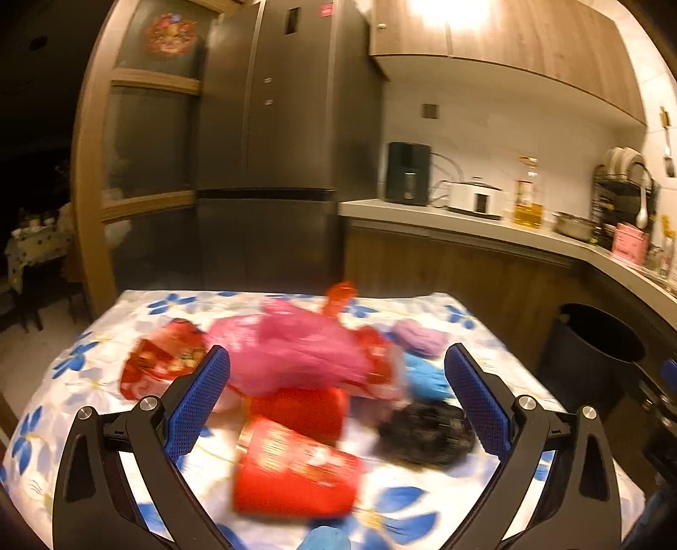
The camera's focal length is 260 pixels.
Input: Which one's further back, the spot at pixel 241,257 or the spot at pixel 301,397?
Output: spot at pixel 241,257
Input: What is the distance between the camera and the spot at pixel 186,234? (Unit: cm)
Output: 122.9
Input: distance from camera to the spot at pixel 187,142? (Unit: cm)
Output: 106.5
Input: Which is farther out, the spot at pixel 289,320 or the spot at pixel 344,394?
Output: spot at pixel 344,394
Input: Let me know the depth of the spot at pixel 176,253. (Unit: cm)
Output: 119.6
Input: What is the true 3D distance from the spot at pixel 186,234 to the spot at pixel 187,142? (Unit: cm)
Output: 49.8
